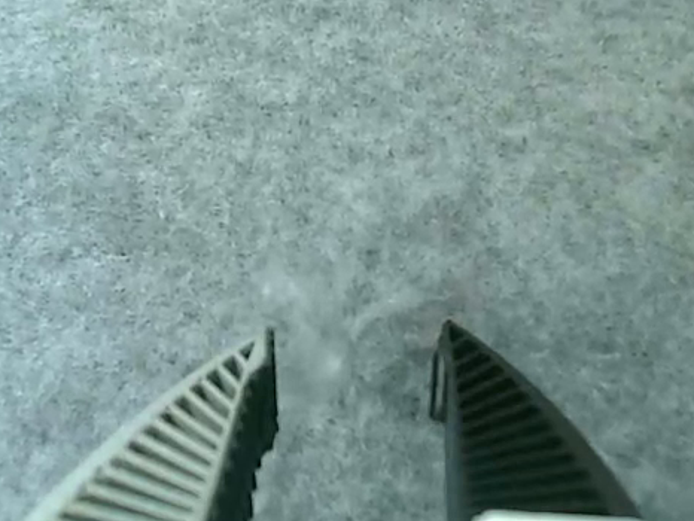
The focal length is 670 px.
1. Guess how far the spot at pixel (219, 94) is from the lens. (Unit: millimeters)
199 mm
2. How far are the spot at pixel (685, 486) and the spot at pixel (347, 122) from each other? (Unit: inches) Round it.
5 in
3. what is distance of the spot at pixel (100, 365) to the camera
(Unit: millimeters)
176 mm
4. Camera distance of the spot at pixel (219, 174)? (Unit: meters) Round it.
0.19 m
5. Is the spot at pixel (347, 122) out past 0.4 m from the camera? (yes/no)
No
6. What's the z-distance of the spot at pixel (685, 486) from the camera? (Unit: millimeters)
160 mm
